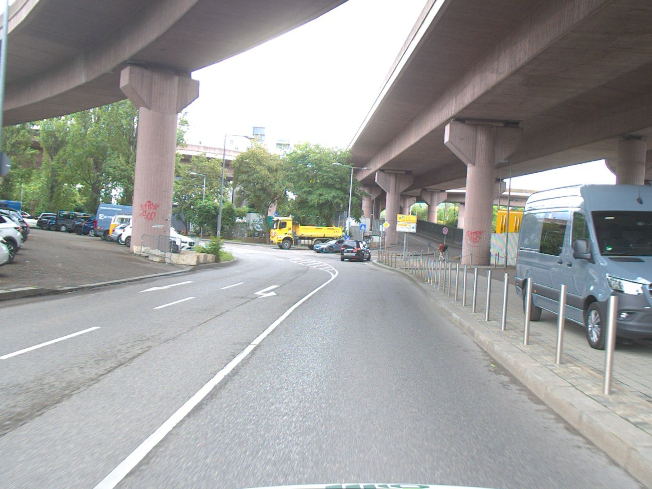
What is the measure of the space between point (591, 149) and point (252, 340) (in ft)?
182

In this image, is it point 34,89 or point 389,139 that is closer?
point 34,89

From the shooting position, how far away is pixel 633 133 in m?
48.2

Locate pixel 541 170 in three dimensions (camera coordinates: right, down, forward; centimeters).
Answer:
(2602, -848, 7861)

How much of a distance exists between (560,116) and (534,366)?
54.6 metres

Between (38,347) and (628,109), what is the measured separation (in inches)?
1931

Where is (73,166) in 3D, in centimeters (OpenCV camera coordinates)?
(-2829, -832, 7450)

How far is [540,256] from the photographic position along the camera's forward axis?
1302 centimetres

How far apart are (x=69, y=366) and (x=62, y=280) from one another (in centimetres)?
1290

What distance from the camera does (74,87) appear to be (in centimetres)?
4193

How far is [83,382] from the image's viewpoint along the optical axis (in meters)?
6.90

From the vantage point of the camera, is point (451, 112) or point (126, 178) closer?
point (451, 112)

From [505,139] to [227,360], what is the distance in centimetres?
4169

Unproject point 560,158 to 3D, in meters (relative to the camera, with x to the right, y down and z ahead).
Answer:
(23.69, -8.29, 65.88)

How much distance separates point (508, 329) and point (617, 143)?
48.9 meters

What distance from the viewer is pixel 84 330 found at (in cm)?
1048

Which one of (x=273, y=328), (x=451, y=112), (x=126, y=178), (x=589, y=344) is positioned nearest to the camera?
(x=589, y=344)

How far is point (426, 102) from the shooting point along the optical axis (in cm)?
5446

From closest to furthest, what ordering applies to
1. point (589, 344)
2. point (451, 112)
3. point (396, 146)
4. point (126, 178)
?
1. point (589, 344)
2. point (451, 112)
3. point (126, 178)
4. point (396, 146)

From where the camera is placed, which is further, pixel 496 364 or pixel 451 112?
pixel 451 112

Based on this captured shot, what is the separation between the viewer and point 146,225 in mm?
34499

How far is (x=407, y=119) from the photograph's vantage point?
63.1 meters

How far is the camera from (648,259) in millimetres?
9577
